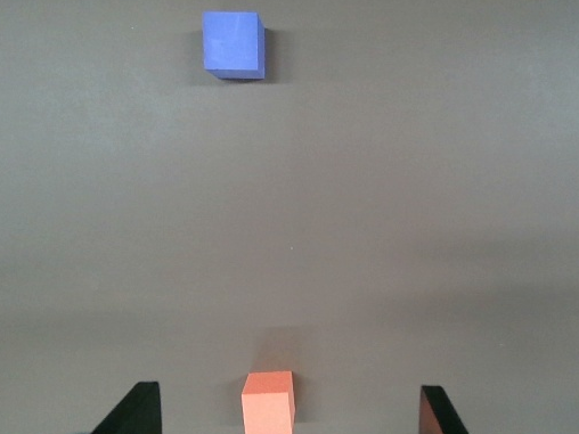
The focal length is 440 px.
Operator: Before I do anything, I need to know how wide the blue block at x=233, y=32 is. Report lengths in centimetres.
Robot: 6.3 cm.
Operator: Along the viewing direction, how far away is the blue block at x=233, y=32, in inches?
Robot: 18.5 in.
